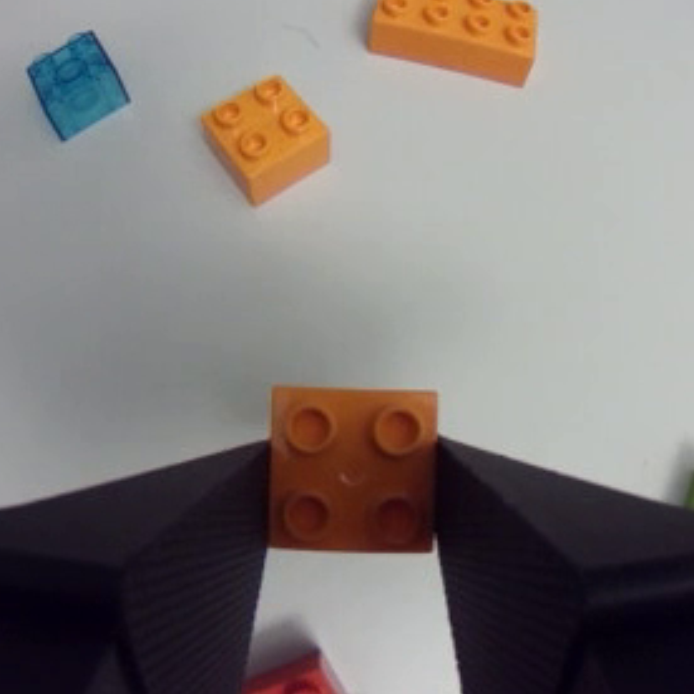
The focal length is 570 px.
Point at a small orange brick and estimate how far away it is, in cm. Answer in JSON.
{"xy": [267, 134], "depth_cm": 17.2}
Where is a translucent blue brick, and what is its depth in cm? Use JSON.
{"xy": [76, 84], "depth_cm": 18.2}
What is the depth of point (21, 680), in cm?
3.2
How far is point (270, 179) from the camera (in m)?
0.18
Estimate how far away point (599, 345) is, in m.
0.18
